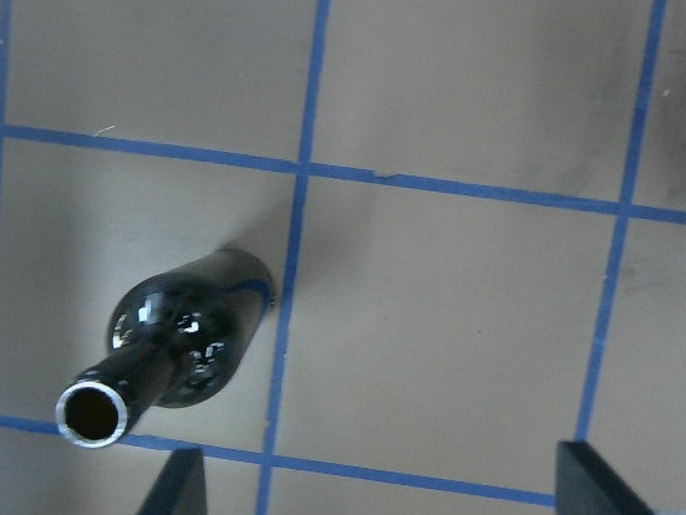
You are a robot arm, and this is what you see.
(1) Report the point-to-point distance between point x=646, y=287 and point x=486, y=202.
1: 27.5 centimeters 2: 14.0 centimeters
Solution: 2
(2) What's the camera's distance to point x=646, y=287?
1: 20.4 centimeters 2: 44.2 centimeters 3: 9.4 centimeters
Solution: 2
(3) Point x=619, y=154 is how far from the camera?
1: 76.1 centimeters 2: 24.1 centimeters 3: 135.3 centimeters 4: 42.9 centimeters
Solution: 4
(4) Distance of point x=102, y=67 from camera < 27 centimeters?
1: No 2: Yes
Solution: 1
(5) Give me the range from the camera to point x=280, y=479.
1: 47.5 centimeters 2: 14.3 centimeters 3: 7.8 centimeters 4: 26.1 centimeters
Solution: 1
